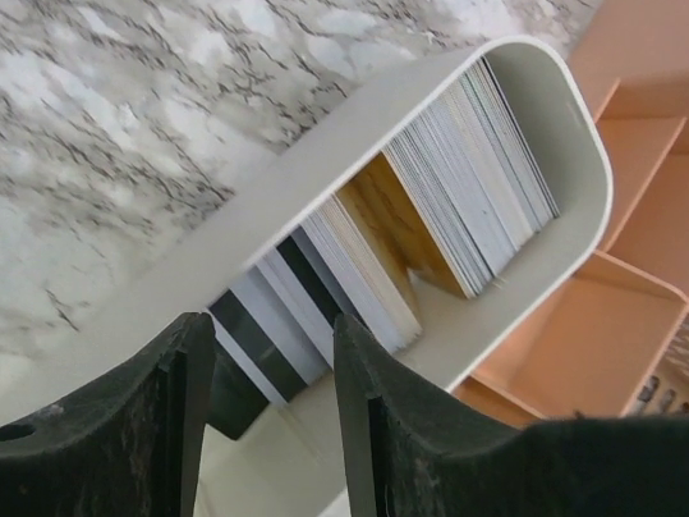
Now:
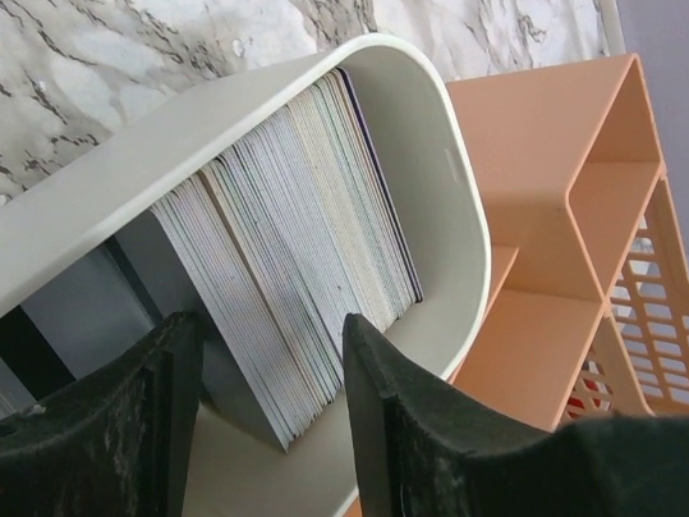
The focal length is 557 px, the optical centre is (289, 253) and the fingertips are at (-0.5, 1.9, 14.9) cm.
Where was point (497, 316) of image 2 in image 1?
[663, 178]
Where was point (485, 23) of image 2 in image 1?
out of view
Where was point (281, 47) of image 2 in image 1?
out of view
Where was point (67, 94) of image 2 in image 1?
[318, 59]
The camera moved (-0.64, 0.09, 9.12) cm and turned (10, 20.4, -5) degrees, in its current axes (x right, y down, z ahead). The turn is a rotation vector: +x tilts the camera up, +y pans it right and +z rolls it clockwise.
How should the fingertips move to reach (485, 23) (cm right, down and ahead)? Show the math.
Match in image 1: out of view, so can't triangulate
Depth by eye ≈ 30.5 cm
Right of the camera = (x − centre x) × depth ÷ focal length = (485 − 289) × 30.5 ÷ 557 = 10.7 cm
Down from the camera = (y − centre y) × depth ÷ focal length = (23 − 253) × 30.5 ÷ 557 = -12.6 cm
Offset = (right, down, depth) − fingertips = (10.7, -12.6, 30.5) − (-0.5, 1.9, 14.9) = (11.2, -14.5, 15.6) cm
Would the fingertips close on that exact spot? no
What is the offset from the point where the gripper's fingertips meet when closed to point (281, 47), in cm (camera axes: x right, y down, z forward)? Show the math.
Match in image 1: out of view, so can't triangulate
Depth by eye ≈ 21.6 cm
Right of the camera = (x − centre x) × depth ÷ focal length = (281 − 289) × 21.6 ÷ 557 = -0.3 cm
Down from the camera = (y − centre y) × depth ÷ focal length = (47 − 253) × 21.6 ÷ 557 = -8.0 cm
Offset = (right, down, depth) − fingertips = (-0.3, -8.0, 21.6) − (-0.5, 1.9, 14.9) = (0.2, -9.9, 6.7) cm
Would the fingertips close on that exact spot? no
